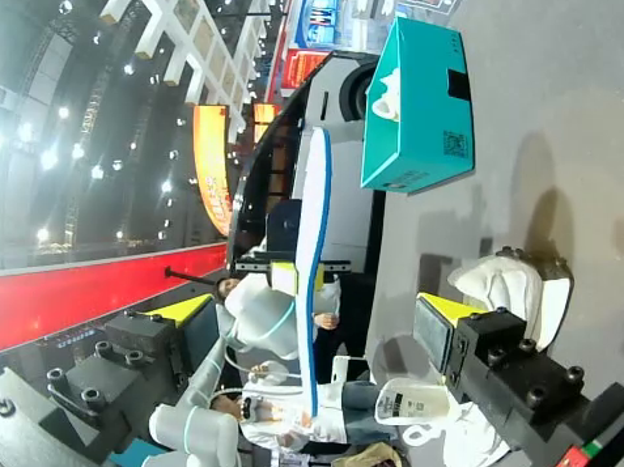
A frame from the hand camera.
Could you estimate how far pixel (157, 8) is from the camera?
about 3.69 m
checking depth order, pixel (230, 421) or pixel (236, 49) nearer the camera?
pixel (230, 421)
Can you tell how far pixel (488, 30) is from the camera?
about 0.29 m
